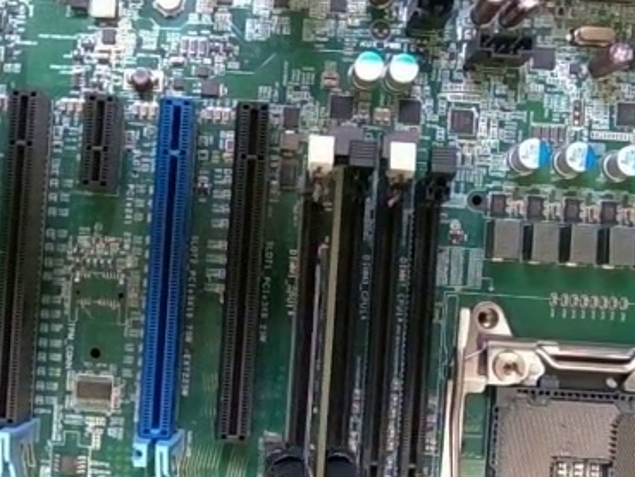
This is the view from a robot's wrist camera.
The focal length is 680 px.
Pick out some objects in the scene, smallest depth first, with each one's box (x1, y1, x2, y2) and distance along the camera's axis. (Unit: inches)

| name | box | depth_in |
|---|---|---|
| white plastic connector | [387, 139, 416, 184] | 6.6 |
| white plastic connector | [306, 134, 336, 177] | 6.7 |

